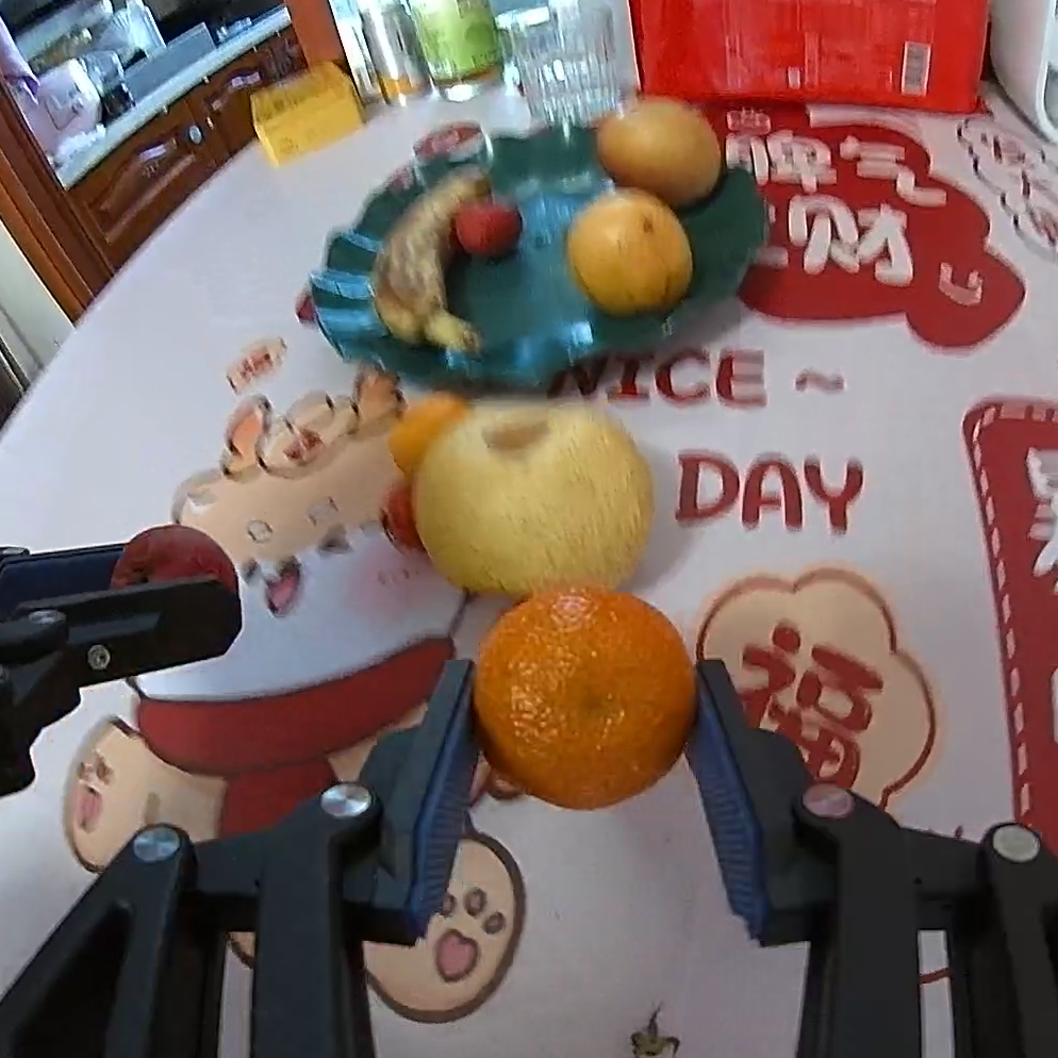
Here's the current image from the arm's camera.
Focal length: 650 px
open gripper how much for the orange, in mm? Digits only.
37
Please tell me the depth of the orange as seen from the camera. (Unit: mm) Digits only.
97
